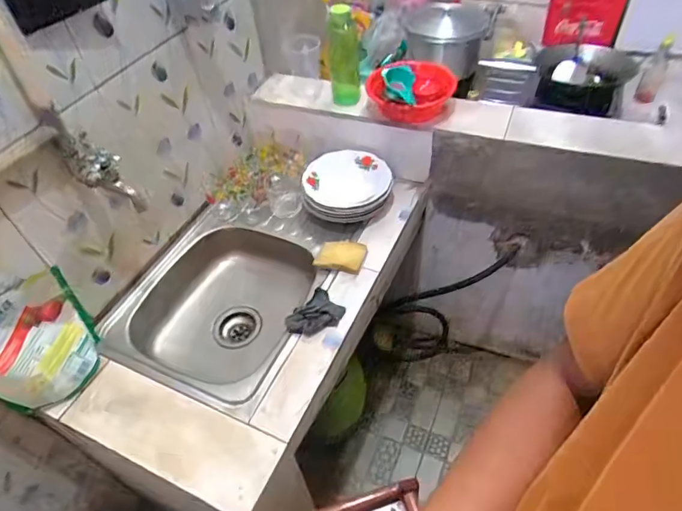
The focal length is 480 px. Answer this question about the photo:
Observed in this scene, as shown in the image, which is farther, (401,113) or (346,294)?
(401,113)

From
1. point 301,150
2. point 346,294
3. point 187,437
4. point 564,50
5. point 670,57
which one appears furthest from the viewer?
point 564,50

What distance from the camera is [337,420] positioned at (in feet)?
4.767

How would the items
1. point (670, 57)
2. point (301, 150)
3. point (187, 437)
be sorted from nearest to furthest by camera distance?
point (187, 437) < point (301, 150) < point (670, 57)

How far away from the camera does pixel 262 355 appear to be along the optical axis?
3.658 ft

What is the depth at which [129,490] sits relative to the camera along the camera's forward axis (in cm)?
116.3

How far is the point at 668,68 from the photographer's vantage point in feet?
5.250

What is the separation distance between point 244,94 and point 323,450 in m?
1.013

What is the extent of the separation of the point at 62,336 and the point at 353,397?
905mm

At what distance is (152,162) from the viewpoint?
1.022 m

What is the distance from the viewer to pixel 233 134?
47.68 inches

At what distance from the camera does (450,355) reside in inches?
64.46

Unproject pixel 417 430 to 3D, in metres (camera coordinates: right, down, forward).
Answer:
(0.235, 0.539, 1.469)

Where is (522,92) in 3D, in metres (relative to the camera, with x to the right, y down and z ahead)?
(0.622, -0.560, 1.637)

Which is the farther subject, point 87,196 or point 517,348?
point 517,348

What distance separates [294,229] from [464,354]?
838 millimetres

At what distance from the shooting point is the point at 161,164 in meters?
1.037

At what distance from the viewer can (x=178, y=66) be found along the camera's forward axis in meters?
0.967

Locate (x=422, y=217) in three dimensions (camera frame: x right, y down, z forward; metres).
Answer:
(0.212, -0.099, 1.236)

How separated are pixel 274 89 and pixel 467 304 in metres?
0.900

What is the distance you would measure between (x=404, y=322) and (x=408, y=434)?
13.57 inches

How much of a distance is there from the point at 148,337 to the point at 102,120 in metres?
0.539

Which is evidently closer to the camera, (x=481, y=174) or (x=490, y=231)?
(x=481, y=174)
